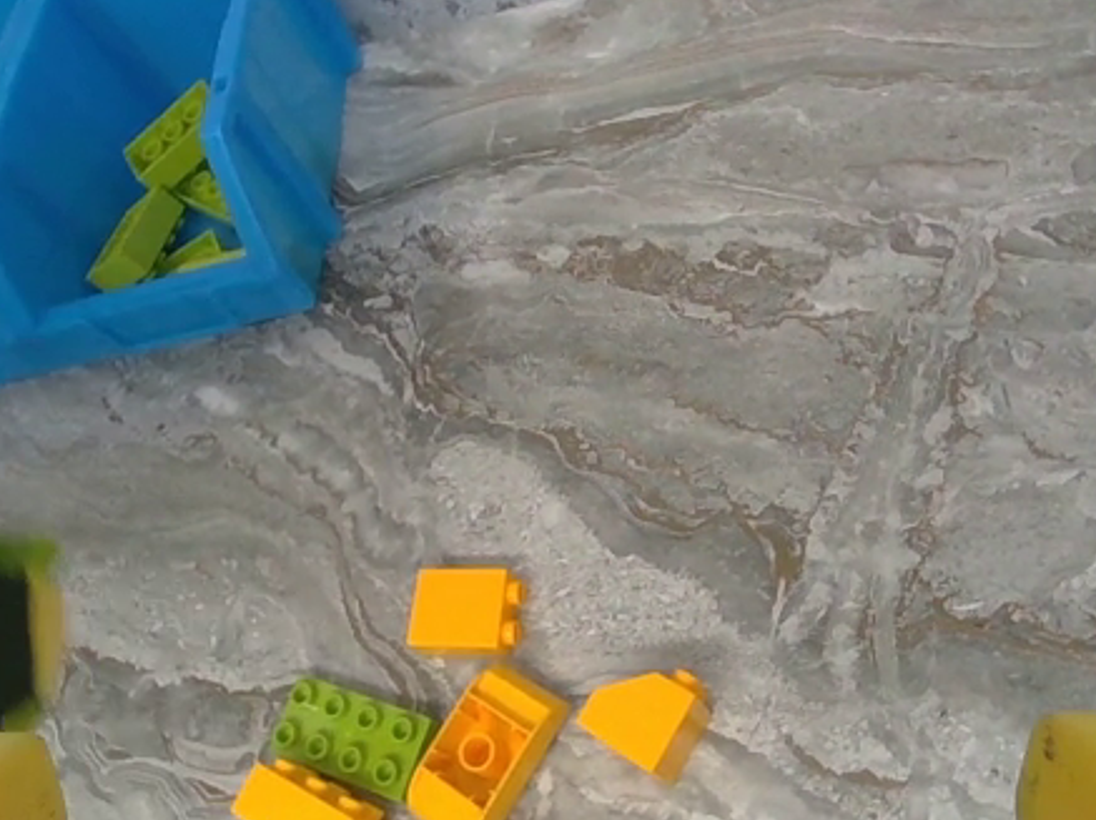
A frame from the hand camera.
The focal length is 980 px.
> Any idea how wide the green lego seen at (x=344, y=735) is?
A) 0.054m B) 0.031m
B)
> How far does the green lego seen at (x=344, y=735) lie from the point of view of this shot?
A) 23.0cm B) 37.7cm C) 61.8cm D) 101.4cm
B)
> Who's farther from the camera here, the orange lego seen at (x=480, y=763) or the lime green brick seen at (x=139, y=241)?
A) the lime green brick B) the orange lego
A)
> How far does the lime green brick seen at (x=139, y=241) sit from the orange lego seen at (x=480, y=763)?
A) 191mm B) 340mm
B)
